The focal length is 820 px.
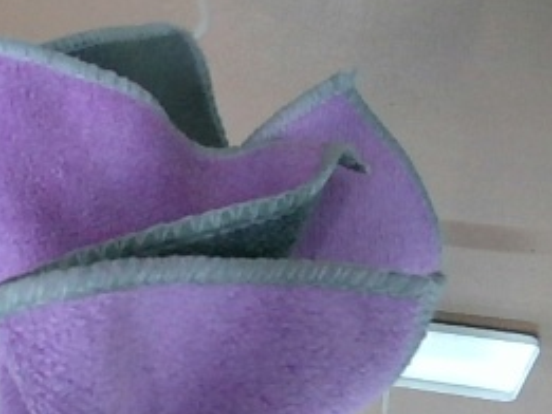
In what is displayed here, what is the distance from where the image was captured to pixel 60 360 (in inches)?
5.63

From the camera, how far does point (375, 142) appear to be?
0.190 metres

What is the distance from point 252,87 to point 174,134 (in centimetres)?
38.9

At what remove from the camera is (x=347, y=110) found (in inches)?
7.54

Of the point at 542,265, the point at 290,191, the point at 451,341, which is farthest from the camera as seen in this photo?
the point at 451,341

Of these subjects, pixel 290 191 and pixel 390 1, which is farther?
pixel 390 1

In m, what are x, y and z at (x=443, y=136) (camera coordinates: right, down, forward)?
(0.109, -0.047, 0.570)

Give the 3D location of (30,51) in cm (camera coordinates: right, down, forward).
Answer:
(-5.0, -3.2, 16.1)

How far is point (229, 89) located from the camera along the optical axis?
557 mm

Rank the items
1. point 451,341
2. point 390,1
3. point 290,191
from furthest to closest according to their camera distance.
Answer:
point 451,341
point 390,1
point 290,191

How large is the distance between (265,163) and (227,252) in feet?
0.091

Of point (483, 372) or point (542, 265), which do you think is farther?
point (483, 372)

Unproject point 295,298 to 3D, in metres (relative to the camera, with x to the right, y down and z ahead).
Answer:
(0.003, 0.017, 0.152)

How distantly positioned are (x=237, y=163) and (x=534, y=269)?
0.536 m

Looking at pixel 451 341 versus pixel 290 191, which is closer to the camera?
pixel 290 191

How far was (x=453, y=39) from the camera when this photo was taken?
20.03 inches

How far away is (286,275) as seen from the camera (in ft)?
0.495

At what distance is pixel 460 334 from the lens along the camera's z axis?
0.741m

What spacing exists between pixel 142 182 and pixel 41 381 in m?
0.045

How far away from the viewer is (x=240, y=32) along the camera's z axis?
20.47 inches

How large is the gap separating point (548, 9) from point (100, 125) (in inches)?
15.24

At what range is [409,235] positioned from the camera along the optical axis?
0.615ft
